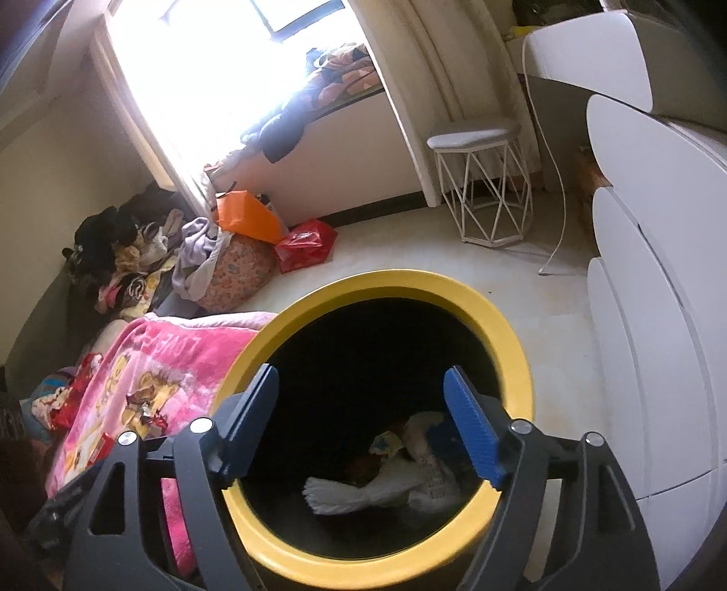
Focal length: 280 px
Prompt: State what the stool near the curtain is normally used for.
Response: It is normally used for sitting on.

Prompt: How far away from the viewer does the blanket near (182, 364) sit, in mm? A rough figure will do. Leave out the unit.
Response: 371

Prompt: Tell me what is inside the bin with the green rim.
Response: The bin's rim is actually yellow, and inside it are some crumpled pieces of trash, including something whitish.

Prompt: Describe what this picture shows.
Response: A two-fingered gripper is positioned over a dark bin with a yellow rim holding some trash, in a bedroom with a pink blanket, piles of clothes, a bright window, a stool and white drawers.

